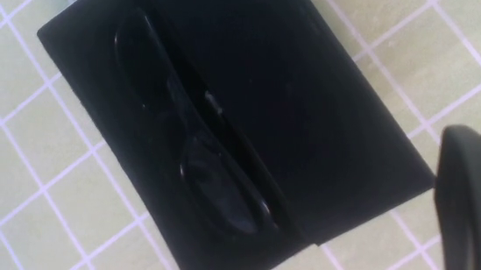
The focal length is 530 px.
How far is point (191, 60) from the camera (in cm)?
25.8
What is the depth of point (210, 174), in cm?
25.5
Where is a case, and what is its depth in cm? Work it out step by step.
Position in the image: (280, 87)
Edges: (118, 160), (321, 18)
Span in the image = √((321 − 118)² + (160 − 18)²) = 248 px
Real span ≈ 11.9 cm
Depth = focal length × real span ÷ span in the image = 530 × 11.9 ÷ 248 = 25.4 cm
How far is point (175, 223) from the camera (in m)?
0.254
